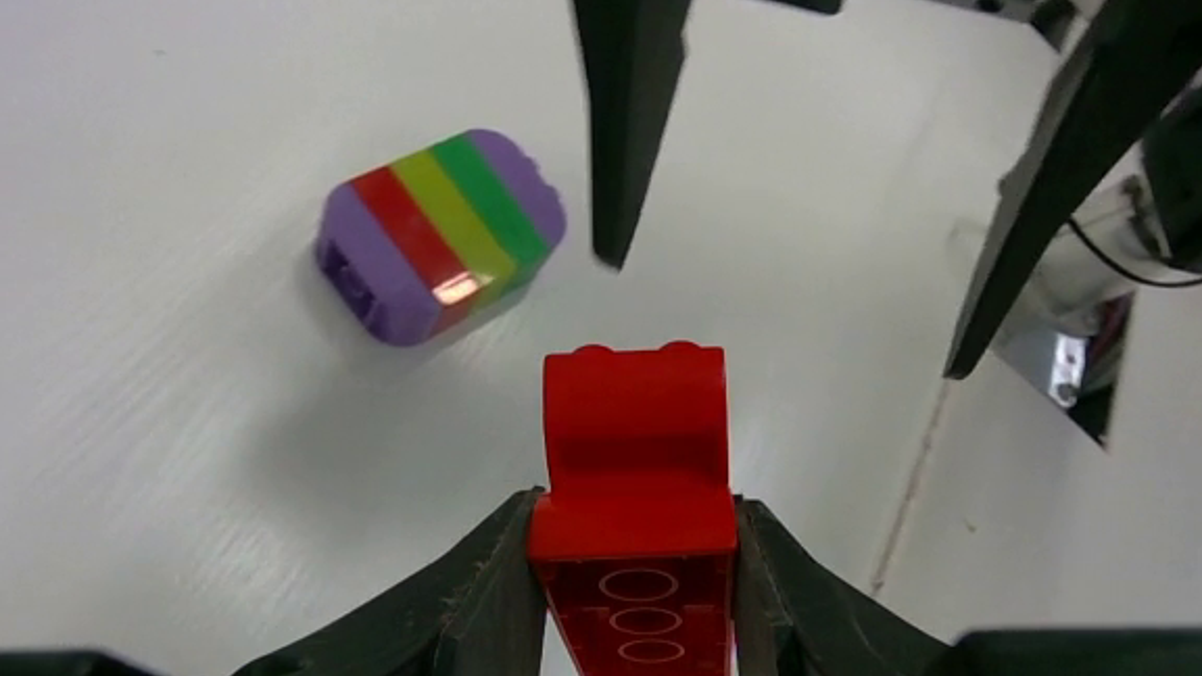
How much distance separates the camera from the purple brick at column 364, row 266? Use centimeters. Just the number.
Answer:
31.0
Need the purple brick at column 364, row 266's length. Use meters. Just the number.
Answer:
0.060
